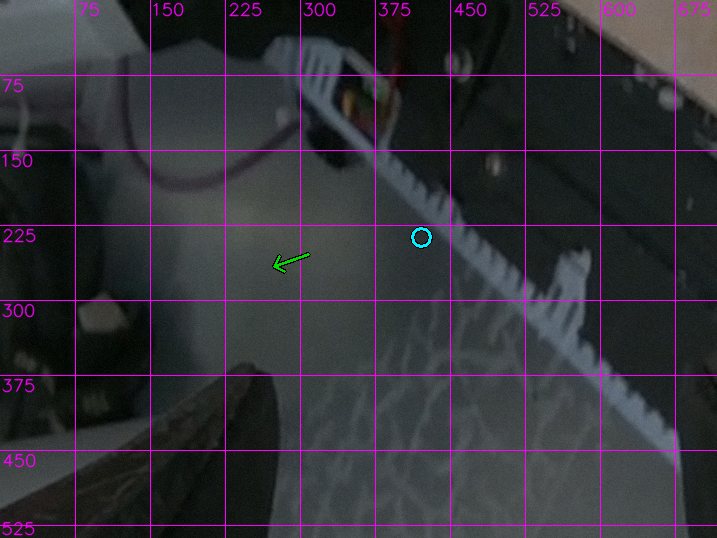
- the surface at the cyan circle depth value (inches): 22.4
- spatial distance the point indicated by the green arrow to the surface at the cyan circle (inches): 5.5
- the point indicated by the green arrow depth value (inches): 26.9
